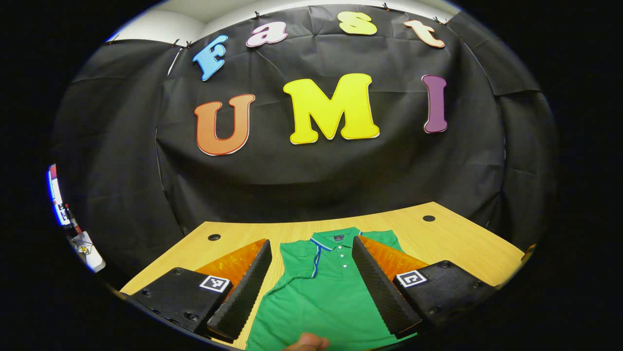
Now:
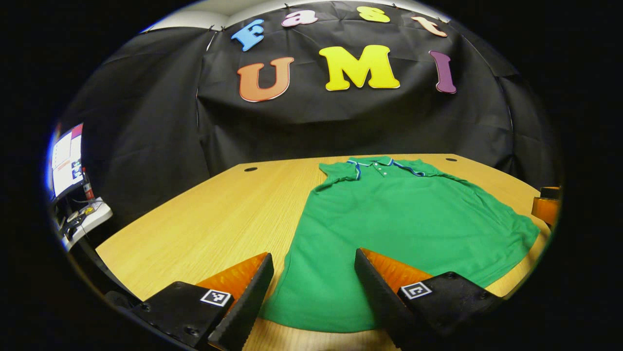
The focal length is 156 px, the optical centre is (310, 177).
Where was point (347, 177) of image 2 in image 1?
[302, 276]
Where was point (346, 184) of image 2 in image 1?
[300, 285]
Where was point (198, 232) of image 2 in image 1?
out of view
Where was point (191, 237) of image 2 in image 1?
out of view
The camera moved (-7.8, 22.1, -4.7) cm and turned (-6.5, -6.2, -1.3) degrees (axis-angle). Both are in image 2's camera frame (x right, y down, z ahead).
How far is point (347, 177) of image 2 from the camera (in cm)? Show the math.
Match in image 1: (302, 276)
Lens distortion: too large to triangulate
Depth ~ 36.8 cm
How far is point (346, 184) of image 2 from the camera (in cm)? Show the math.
Match in image 1: (300, 285)
Lens distortion: too large to triangulate
Depth ~ 34.5 cm
